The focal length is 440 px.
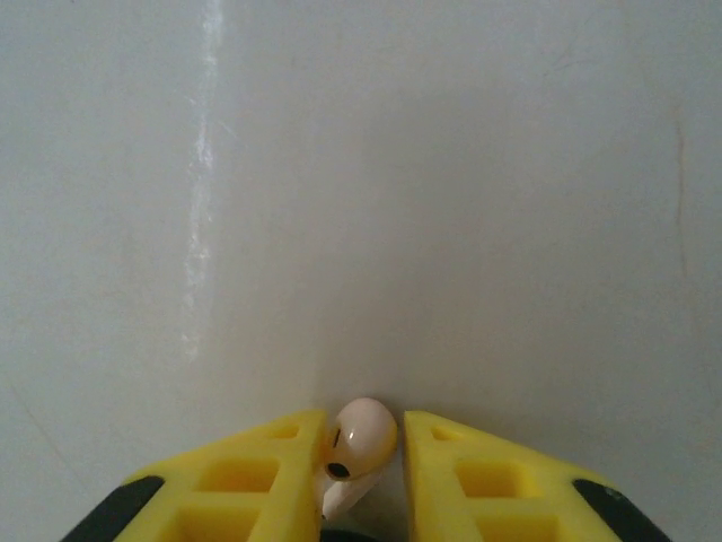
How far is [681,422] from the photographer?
8.5cm

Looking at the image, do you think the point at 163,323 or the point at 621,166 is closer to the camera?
the point at 621,166

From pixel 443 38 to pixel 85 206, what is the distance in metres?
0.080

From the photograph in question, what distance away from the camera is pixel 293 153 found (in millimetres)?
84

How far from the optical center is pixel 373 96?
0.260 ft

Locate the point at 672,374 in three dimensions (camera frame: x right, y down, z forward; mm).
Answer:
(60, 20, 83)

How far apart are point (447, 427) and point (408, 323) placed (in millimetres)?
21

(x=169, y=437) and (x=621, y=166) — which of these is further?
(x=169, y=437)

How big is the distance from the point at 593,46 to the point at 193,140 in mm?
73

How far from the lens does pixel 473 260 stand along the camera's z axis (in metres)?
0.084

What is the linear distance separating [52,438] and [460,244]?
0.369ft

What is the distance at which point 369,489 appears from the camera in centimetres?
9.3

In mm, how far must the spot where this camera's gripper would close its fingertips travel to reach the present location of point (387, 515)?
24

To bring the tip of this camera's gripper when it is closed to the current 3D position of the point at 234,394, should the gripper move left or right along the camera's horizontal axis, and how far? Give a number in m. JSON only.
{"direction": "left", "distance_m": 0.030}

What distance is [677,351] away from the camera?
0.082 meters

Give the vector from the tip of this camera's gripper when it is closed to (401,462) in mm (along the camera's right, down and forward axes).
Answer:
(8, 8, 3)

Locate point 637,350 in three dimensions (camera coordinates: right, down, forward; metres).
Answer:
(0.053, 0.015, 0.083)

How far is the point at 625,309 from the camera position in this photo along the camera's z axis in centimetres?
8.2

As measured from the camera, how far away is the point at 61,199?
0.310ft

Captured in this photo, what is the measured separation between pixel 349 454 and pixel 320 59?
7.3 cm

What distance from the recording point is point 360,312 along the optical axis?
90 millimetres

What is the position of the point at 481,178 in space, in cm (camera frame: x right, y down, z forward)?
(2.2, -1.7, 8.0)

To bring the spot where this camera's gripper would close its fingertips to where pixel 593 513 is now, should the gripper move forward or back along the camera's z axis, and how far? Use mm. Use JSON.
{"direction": "back", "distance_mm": 38}

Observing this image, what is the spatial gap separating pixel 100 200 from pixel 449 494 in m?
0.087
